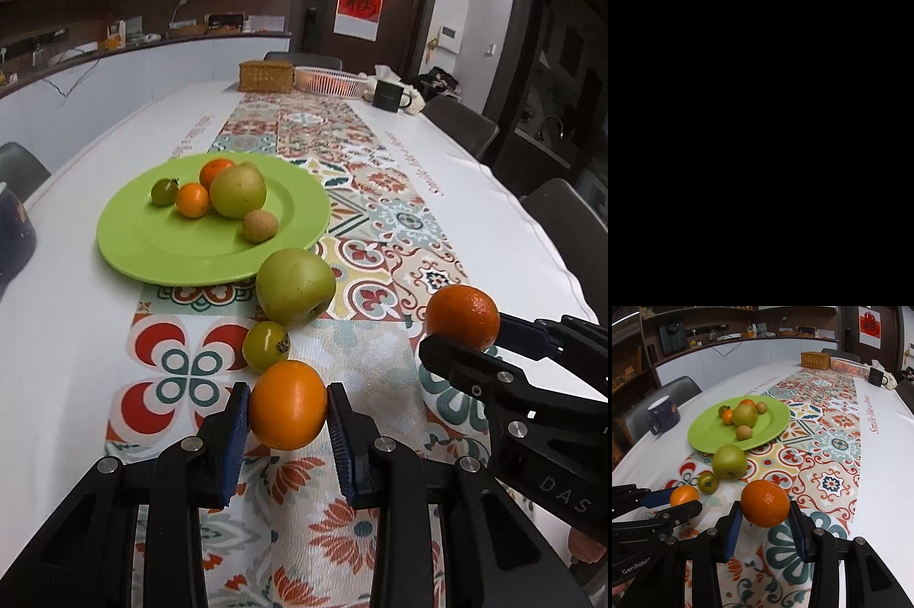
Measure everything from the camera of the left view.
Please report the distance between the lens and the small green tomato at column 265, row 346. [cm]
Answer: 15.1 cm
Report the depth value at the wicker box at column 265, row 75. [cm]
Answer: 62.9 cm
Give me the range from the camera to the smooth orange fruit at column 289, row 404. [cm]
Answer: 9.9 cm
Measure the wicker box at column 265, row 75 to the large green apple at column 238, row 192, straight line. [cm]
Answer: 70.8 cm
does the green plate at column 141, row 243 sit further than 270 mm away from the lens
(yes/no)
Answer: no
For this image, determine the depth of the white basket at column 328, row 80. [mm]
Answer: 669 mm
